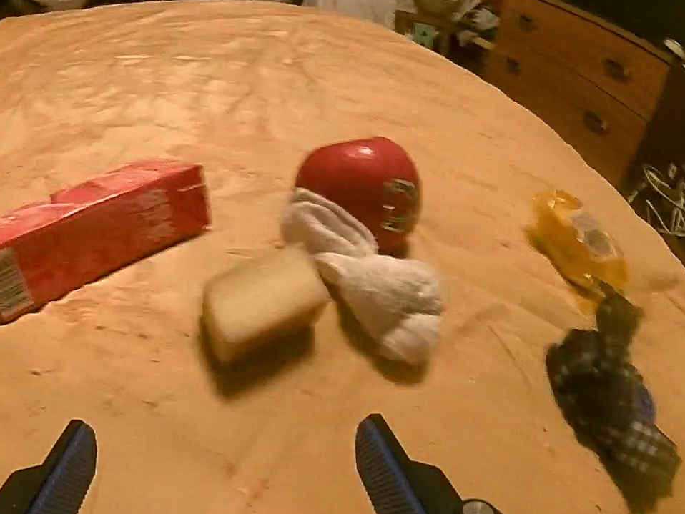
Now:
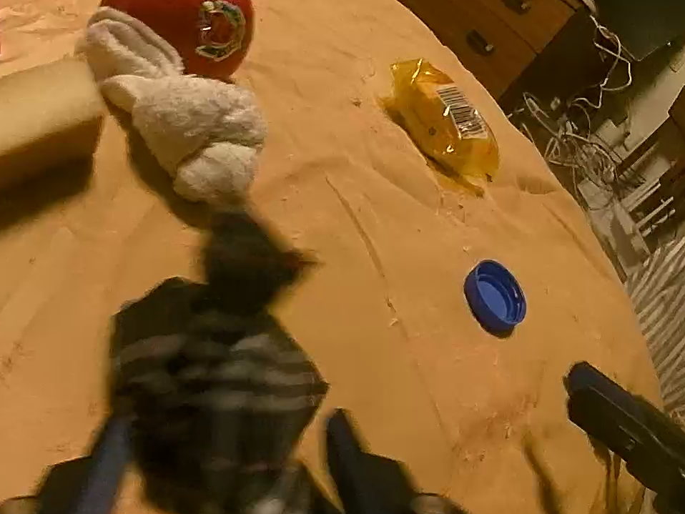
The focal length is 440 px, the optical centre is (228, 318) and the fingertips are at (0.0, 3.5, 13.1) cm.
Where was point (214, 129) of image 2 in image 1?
[410, 304]
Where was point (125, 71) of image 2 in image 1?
[329, 249]
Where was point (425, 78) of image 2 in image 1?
[560, 205]
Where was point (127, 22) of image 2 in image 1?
[325, 205]
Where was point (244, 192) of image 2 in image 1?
[433, 353]
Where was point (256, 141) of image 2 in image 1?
[440, 310]
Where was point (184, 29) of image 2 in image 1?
[371, 207]
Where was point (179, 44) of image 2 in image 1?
[369, 222]
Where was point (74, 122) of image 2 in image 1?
[306, 307]
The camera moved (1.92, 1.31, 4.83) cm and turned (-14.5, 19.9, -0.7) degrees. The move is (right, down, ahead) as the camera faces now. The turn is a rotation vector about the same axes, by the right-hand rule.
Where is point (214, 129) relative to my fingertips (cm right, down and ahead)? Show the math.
In image 1: (410, 304)
Lens distortion: too large to triangulate
Depth ≈ 14.8 cm
Right of the camera ≈ -0.5 cm
Down from the camera ≈ -6.8 cm
From the fingertips = (right, down, depth) - fingertips = (-0.5, -6.8, 14.8) - (0.0, 3.5, 13.1) = (-0.5, -10.3, 1.7) cm
Between the fingers? no
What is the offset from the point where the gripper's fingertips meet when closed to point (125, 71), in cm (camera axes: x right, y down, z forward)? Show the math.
In image 1: (329, 249)
Lens distortion: too large to triangulate
Depth ≈ 15.5 cm
Right of the camera ≈ -4.2 cm
Down from the camera ≈ -10.0 cm
From the fingertips = (right, down, depth) - fingertips = (-4.2, -10.0, 15.5) - (0.0, 3.5, 13.1) = (-4.2, -13.5, 2.4) cm
Between the fingers? no
